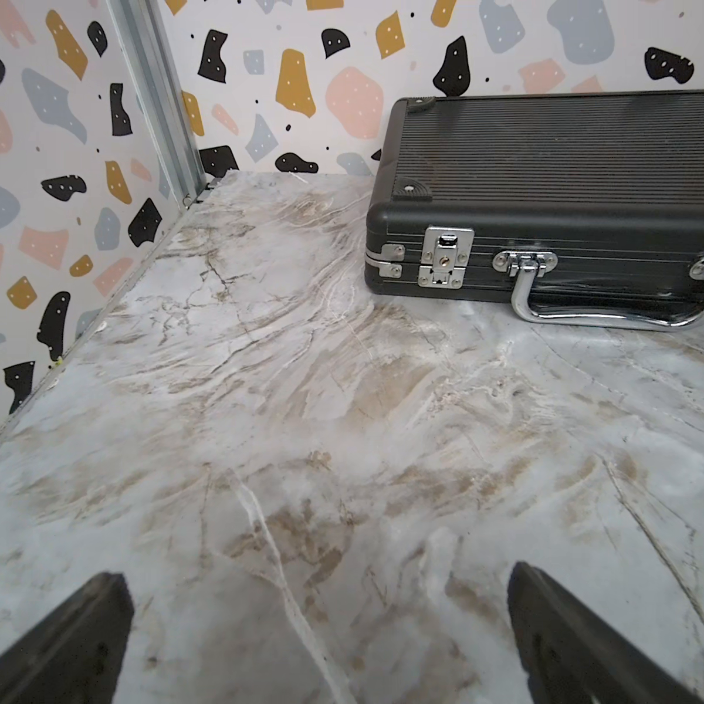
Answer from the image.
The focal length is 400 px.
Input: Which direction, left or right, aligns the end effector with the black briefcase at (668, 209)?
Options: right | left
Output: right
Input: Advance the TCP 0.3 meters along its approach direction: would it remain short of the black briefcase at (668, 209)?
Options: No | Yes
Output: No
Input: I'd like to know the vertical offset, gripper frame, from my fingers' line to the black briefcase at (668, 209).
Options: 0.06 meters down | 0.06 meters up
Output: 0.06 meters up
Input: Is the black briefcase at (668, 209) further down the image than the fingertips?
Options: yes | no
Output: no
